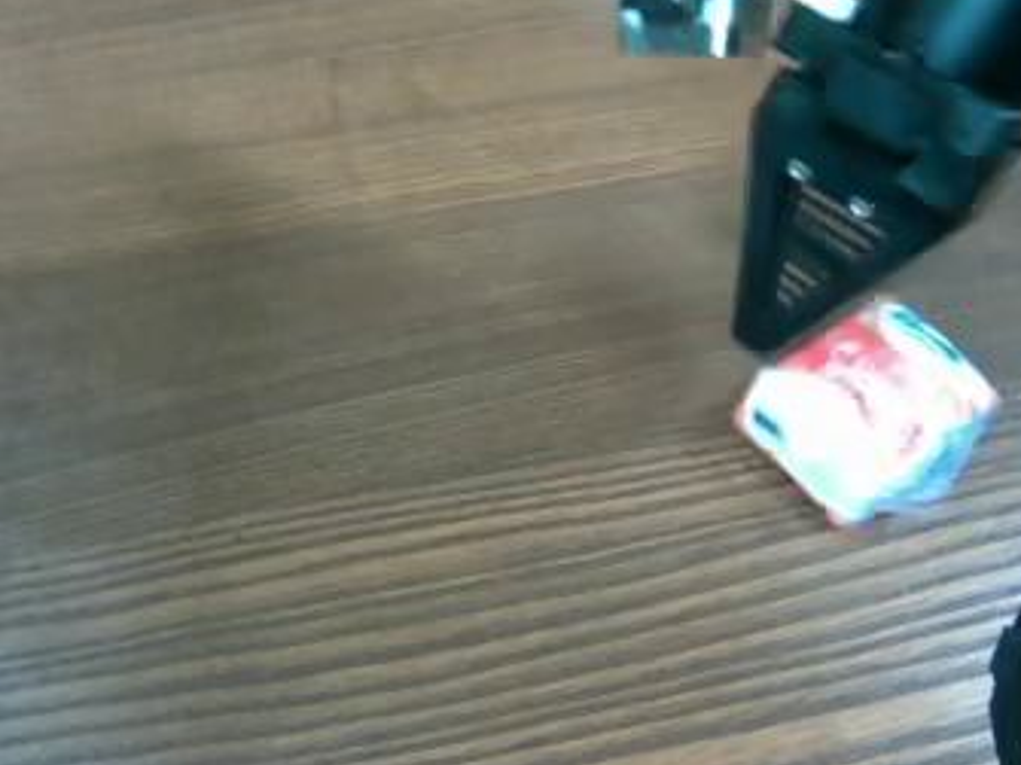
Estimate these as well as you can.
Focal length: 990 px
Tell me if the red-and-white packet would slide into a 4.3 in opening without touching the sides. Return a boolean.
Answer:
true
